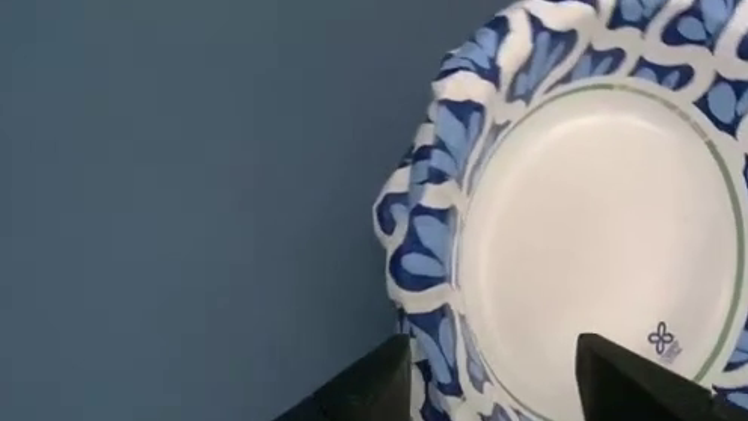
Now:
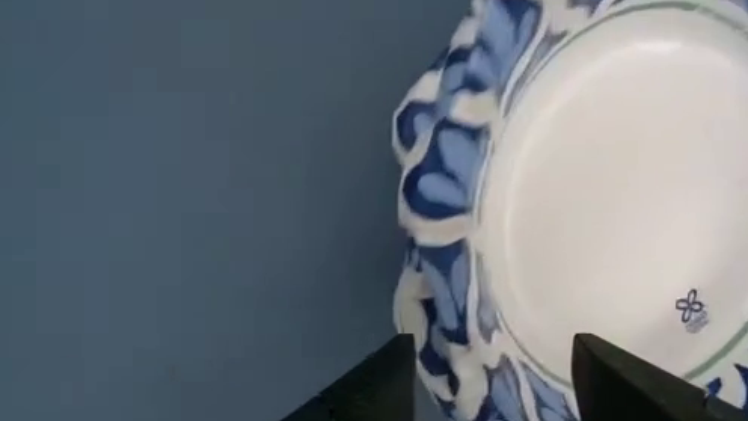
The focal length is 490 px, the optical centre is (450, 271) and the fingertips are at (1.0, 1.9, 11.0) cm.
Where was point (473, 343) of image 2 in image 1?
[467, 394]
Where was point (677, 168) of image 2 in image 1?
[626, 218]
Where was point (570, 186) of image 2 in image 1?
[535, 246]
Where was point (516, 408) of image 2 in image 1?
out of view
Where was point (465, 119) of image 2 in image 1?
[434, 204]
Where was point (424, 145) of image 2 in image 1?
[403, 228]
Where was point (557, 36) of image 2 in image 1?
[502, 125]
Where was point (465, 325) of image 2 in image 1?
[457, 379]
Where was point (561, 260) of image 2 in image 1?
[537, 311]
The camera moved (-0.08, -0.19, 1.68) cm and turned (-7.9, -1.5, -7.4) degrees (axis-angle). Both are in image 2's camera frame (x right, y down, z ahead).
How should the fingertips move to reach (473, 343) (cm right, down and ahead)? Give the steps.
Same point in image 1: (467, 394)
Lens distortion: small
Without the rotation = (467, 394) rotated by (7.9, 1.5, 7.4) degrees = (468, 326)
Disparity in y = 326 - 343 = -17 px
Pixels from centre = 326 - 271 = 55 px
Depth = (focal length * move down - pixels from centre * move ahead) / disparity = (490 * (-0.19) - 55 * 1.68) / (-17) = (-93.1 - 92.4) / (-17) = -185.5 / (-17) = 10.9 cm
Right of the camera = (x - centre x) * depth / focal length = (473 - 450) * 10.9 / 490 = 0.5 cm
Down from the camera = (y - centre y) * depth / focal length = (343 - 271) * 10.9 / 490 = 1.6 cm
From the fingertips = (right, down, depth) - fingertips = (0.5, 1.6, 10.9) - (1.0, 1.9, 11.0) = (-0.5, -0.3, -0.1) cm
Between the fingers? yes
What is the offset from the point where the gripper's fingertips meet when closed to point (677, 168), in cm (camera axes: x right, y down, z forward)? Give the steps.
Same point in image 1: (626, 218)
Lens distortion: small, but there's too little parallax to triangulate reliably
Estimated depth: about 15.9 cm
Right of the camera = (x - centre x) * depth / focal length = (677 - 450) * 15.9 / 490 = 7.4 cm
Down from the camera = (y - centre y) * depth / focal length = (168 - 271) * 15.9 / 490 = -3.3 cm
From the fingertips = (right, down, depth) - fingertips = (7.4, -3.3, 15.9) - (1.0, 1.9, 11.0) = (6.4, -5.2, 4.9) cm
Between the fingers? no
